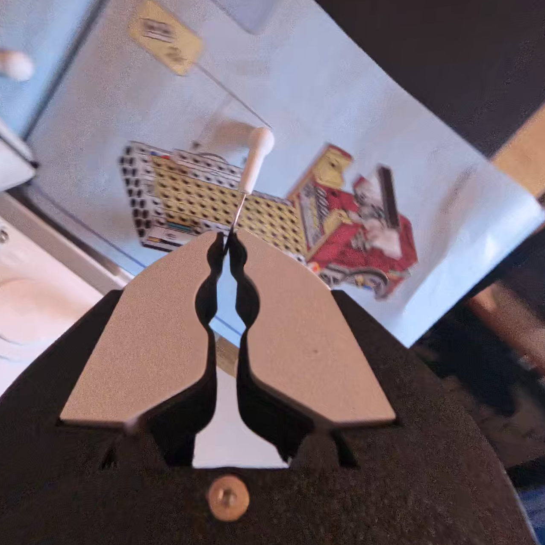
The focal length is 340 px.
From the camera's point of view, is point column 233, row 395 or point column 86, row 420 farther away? Point column 233, row 395
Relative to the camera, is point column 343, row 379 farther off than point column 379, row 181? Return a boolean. False
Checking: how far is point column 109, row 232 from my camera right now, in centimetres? 14.3cm
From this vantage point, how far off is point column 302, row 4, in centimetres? 12.5cm
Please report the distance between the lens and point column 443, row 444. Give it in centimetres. 6.6cm
